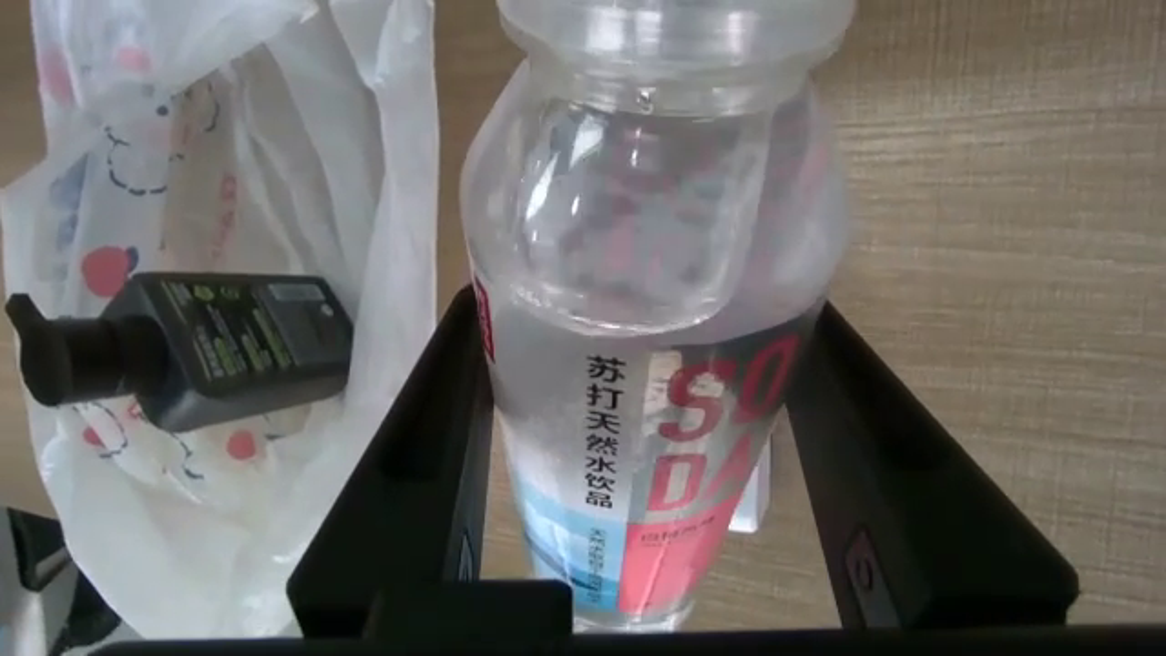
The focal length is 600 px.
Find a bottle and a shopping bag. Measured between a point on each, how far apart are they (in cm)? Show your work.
Bottle: at (225, 345), depth: about 24.6 cm
Shopping bag: at (241, 163), depth: about 33.1 cm
Offset across the image: about 10.8 cm
Depth offset = 33.1 - 24.6 = 8.5 cm
Distance = sqrt(offset across the image^2 + depth offset^2) = sqrt(10.8^2 + 8.5^2) = 13.7 cm
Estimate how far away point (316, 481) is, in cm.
23.5
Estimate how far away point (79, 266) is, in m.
0.29
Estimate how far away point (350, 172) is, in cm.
29.2
